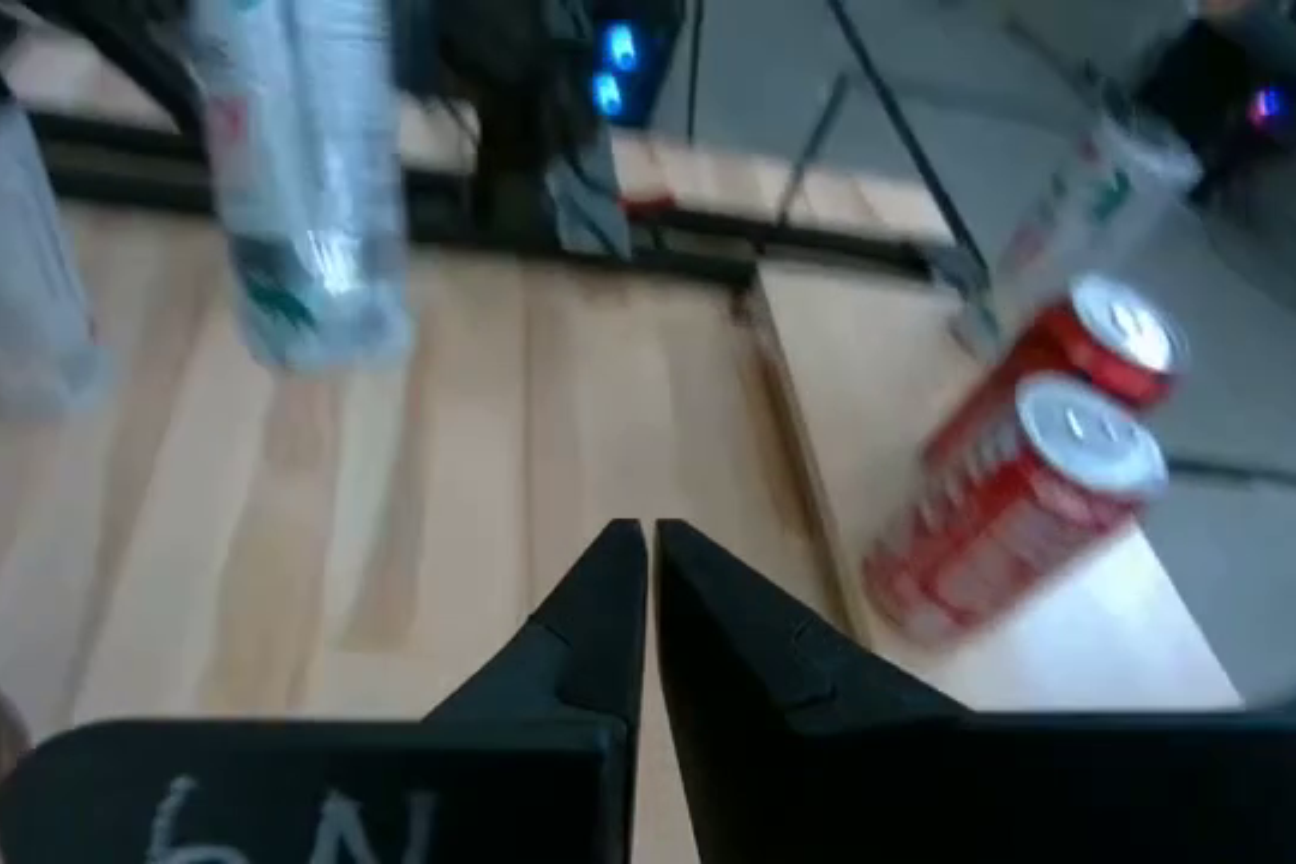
Sliding the cola can at (1102, 337) straight sideways out of the frame, which way is the longer trip, left or right?
left
To keep a napkin apart from the cola can at (1102, 337), which side of the photo, left or right, should it be placed on?
left
